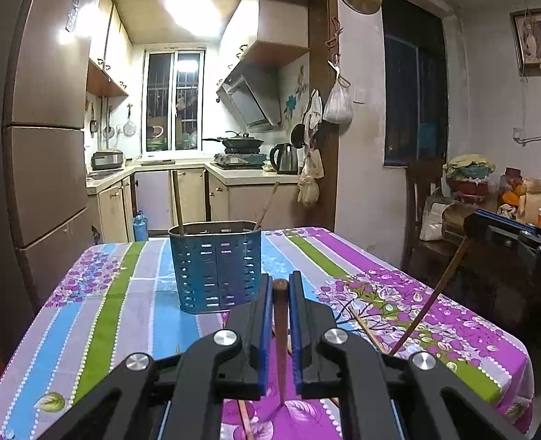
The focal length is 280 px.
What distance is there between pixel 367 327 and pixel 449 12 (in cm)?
263.3

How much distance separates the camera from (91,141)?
2547mm

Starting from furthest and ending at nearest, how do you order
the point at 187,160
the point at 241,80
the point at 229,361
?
the point at 187,160, the point at 241,80, the point at 229,361

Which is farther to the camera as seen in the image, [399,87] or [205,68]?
[205,68]

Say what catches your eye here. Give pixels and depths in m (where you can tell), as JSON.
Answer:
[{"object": "flowered cloth", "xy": [96, 325], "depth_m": 0.384}, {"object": "reddish-brown chopstick", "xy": [280, 343]}, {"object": "blue perforated utensil holder", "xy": [214, 270], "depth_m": 0.439}, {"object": "fridge", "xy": [31, 131]}]

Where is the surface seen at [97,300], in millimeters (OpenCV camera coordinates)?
(-334, 156, 457)

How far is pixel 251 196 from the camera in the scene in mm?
1718

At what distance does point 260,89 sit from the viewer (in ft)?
7.081

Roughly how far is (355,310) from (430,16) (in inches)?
98.08

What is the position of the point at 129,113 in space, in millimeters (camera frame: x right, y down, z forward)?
(-1696, -1262, 2916)

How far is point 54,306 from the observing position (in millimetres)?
411

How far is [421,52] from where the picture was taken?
1.663 m

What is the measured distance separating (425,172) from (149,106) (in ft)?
10.199

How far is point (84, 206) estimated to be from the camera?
3.406 feet

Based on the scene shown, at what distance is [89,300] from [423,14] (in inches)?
105.57

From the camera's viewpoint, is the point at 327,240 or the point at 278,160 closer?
the point at 327,240

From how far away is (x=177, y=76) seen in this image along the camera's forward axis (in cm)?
310.8

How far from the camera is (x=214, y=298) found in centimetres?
45.1
